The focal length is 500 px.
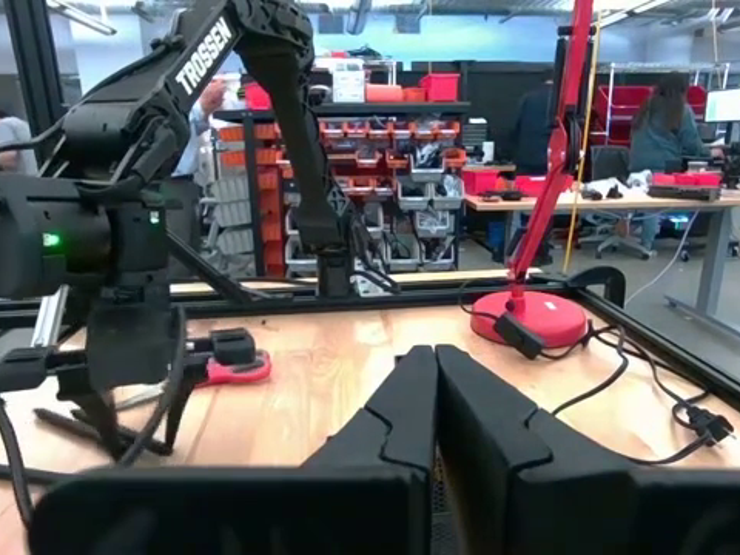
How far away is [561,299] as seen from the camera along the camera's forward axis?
2.225 ft

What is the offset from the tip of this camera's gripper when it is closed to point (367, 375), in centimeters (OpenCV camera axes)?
(-1.6, 9.0, 44.9)

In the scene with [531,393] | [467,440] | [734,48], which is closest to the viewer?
[467,440]

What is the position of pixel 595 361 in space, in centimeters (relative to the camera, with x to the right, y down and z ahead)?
(26.5, 9.8, 57.4)

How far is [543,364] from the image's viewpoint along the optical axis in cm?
57.3

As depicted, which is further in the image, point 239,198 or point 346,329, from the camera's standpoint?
point 239,198

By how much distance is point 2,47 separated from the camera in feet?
13.67

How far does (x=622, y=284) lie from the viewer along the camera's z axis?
0.79 metres

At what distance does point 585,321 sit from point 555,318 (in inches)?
1.61

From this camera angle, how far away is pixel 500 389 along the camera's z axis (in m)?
0.08

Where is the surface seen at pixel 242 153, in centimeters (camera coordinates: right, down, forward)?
(-68.9, -67.4, 272.4)

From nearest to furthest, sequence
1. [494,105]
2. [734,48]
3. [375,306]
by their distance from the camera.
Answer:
[375,306] < [494,105] < [734,48]

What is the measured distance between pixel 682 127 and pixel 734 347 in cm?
143.8

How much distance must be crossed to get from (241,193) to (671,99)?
277.7cm

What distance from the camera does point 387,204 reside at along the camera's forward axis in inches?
95.65

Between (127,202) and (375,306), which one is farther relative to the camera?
(375,306)

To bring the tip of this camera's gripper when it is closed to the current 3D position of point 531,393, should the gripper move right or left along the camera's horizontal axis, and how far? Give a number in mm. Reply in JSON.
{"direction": "right", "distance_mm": 153}

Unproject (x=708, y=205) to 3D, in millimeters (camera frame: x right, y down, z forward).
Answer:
(1712, -363, 2453)

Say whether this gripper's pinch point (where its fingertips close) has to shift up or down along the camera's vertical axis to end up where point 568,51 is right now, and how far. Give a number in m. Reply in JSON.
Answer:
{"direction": "up", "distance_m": 0.217}

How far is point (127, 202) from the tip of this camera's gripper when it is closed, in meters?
0.30

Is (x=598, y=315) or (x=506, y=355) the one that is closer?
(x=506, y=355)

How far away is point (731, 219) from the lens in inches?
110.60

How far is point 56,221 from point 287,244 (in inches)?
94.35

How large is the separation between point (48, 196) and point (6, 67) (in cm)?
509.9

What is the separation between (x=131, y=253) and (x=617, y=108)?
4.96m

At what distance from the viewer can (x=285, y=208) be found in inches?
105.06

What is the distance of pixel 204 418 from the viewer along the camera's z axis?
0.48m
